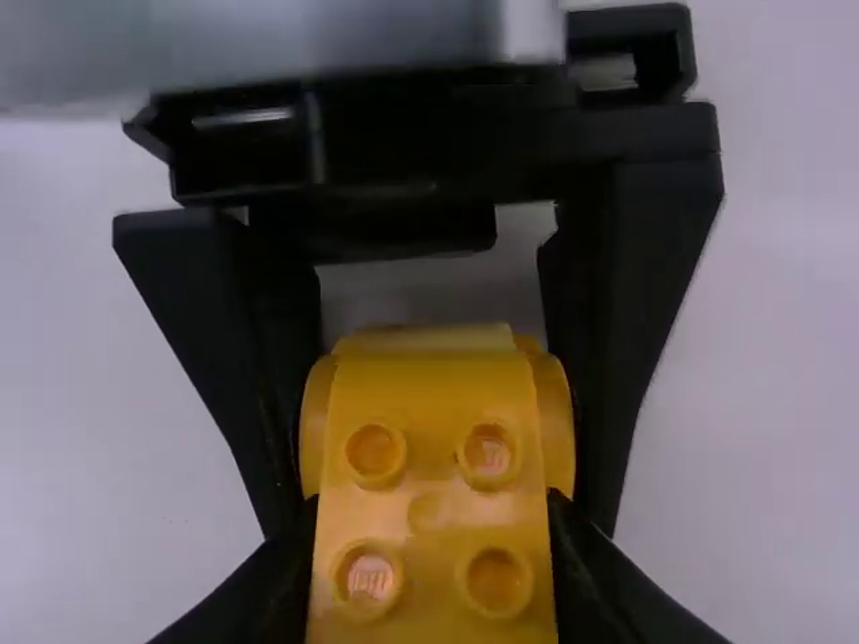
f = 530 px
How far off is the orange-yellow plastic block build at (427, 436) from the hand's fingertips? Use centimeters. -> 2.5 cm
